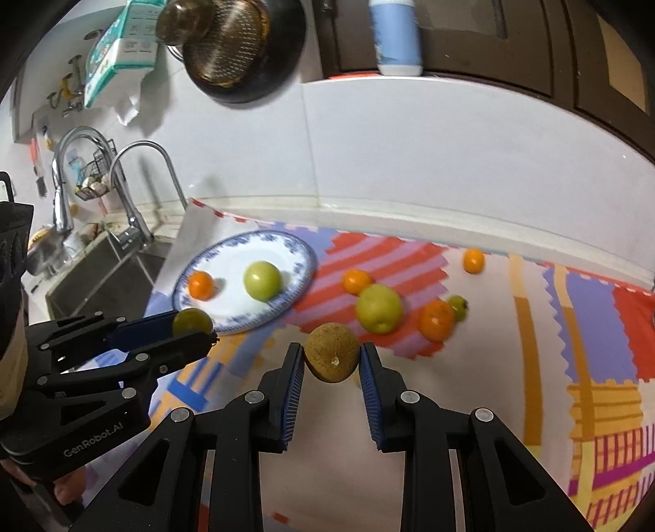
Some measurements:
The estimated depth of the brown fruit seen at (330, 346) from the camera is 10.9cm.
The estimated depth of the small orange seen at (355, 279) from the camera is 29.3cm.
The estimated depth of the blue-rimmed white plate from the camera is 29.8cm.
The estimated depth of the green apple seen at (378, 309) from the camera is 23.8cm.
Edge to edge, the green apple seen at (378, 309) spans 4.9cm.
The brown fruit seen at (330, 346) measures 2.7cm across.
The distance of the green apple seen at (378, 309) from the blue-rimmed white plate seen at (235, 313) is about 17.6cm.
